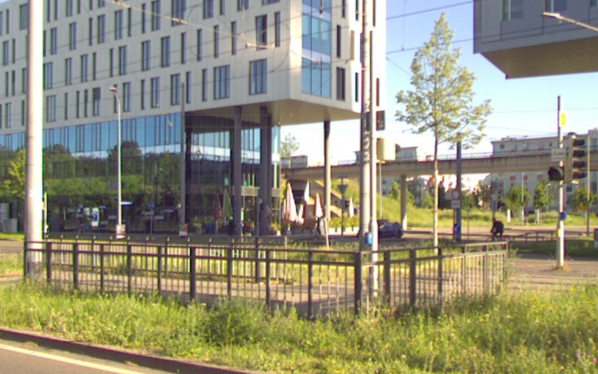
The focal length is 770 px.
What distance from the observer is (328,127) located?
73.5 m

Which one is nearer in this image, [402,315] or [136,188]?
[402,315]

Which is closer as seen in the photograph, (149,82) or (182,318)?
(182,318)

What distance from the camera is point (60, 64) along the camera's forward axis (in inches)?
3112

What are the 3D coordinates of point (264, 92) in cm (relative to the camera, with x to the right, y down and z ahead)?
(-280, -729, 6103)

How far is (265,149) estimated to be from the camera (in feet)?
210

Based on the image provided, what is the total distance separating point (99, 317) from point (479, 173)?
66822 mm

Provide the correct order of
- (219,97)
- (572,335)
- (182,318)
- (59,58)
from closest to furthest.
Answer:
1. (572,335)
2. (182,318)
3. (219,97)
4. (59,58)

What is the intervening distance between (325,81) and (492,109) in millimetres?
42769

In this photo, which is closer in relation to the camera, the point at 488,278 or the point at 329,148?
the point at 488,278

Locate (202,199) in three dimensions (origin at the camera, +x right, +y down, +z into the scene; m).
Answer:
(-8.77, 1.13, 69.21)

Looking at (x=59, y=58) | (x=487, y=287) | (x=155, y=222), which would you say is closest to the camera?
(x=487, y=287)

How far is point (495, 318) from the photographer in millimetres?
8776

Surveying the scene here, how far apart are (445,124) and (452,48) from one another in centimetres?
221

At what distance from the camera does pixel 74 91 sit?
254 feet

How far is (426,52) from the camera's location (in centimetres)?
2265

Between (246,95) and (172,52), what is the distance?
10050mm

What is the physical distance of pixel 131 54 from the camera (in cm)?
7180

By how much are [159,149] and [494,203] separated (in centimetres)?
3374

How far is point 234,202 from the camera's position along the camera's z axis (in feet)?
208

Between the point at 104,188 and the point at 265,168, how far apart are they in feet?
62.5

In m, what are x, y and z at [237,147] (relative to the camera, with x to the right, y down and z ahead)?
(-5.16, -3.21, 63.50)

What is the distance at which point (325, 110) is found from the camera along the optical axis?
2558 inches
